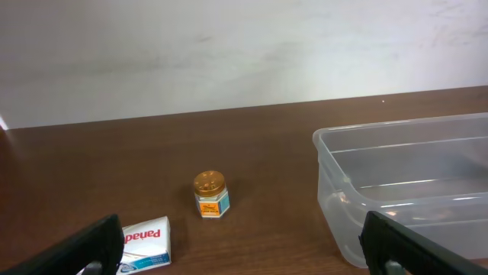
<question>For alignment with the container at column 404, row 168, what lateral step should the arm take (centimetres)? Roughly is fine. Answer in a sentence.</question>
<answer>Lining my fingers up with the container at column 404, row 168 takes a sideways move of 21 cm to the right.</answer>
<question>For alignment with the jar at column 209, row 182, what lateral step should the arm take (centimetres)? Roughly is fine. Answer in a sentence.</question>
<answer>Lining my fingers up with the jar at column 209, row 182 takes a sideways move of 4 cm to the left.</answer>
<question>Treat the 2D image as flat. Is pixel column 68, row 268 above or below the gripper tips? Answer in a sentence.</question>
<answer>Pixel column 68, row 268 appears below the gripper tips in the 2D image.</answer>
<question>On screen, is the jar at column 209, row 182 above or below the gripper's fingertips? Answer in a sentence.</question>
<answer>The jar at column 209, row 182 appears above the gripper's fingertips in the image.</answer>
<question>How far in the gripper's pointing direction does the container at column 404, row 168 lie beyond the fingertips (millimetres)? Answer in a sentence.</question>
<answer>Depth-wise, along the approach, the container at column 404, row 168 lies in front of the fingers by 204 mm.</answer>
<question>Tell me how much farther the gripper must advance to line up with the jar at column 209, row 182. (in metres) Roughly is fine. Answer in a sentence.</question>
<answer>In the gripper's forward direction, the gap from the tips to the jar at column 209, row 182 measures 0.17 m.</answer>
